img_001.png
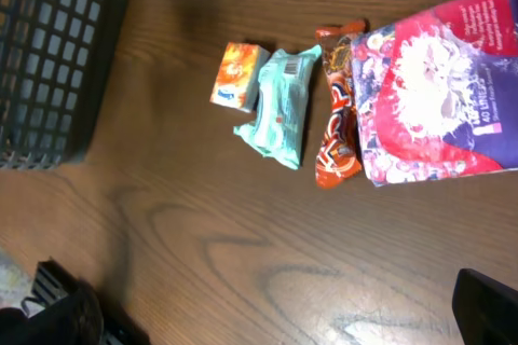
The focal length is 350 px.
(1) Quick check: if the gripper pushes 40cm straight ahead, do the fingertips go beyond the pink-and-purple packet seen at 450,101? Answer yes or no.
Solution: yes
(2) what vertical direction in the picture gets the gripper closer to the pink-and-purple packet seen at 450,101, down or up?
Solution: up
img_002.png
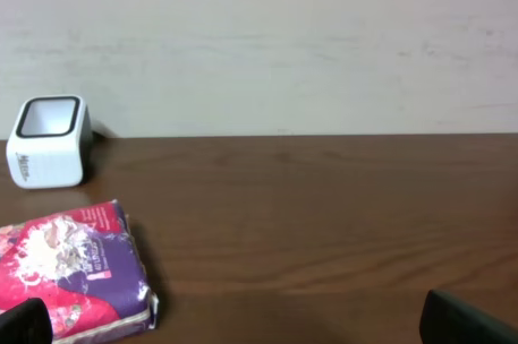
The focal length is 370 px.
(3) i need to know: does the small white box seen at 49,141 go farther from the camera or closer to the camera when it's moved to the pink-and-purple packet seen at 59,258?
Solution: closer
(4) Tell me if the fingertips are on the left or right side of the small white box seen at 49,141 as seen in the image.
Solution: right
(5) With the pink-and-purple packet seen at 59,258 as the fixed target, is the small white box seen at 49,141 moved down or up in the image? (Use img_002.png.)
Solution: down
